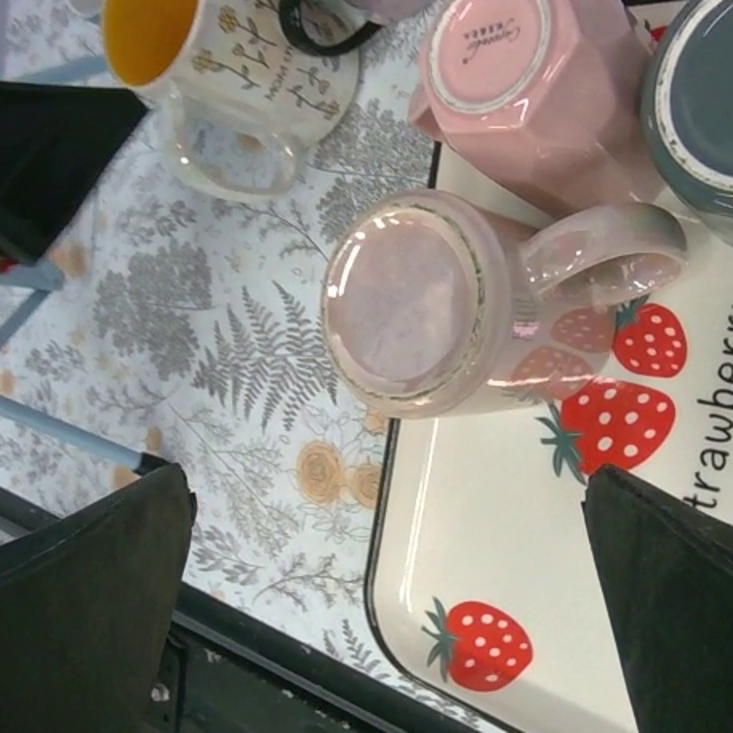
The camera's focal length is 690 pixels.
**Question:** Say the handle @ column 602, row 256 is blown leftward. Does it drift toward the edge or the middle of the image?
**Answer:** the middle

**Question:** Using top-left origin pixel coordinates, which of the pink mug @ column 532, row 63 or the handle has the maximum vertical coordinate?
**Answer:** the handle

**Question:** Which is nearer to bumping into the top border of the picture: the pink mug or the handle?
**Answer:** the pink mug

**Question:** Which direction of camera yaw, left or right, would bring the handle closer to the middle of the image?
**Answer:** right

